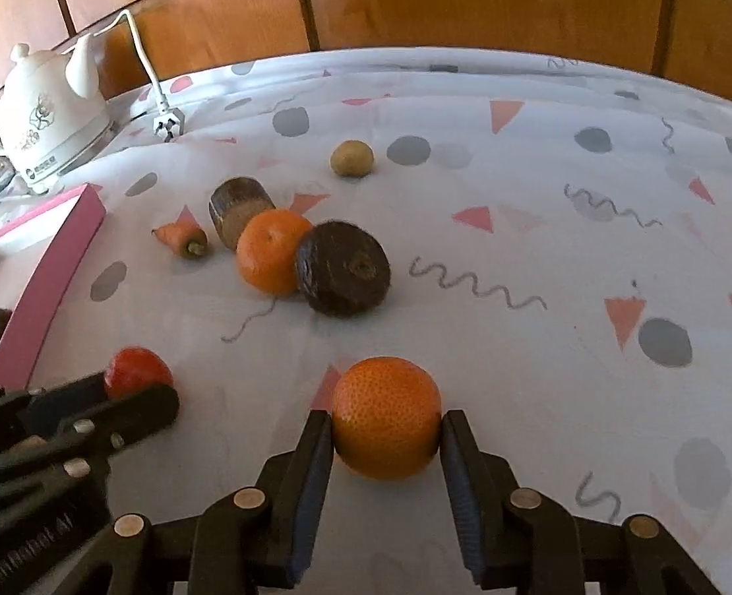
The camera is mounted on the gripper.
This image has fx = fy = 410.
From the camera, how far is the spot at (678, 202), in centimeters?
20.6cm.

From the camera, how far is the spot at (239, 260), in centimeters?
18.2cm.

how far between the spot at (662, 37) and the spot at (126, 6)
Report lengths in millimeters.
637mm.

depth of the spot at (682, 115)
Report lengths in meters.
0.275m.

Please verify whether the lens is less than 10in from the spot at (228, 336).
Yes.

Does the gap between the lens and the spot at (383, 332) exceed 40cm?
No.

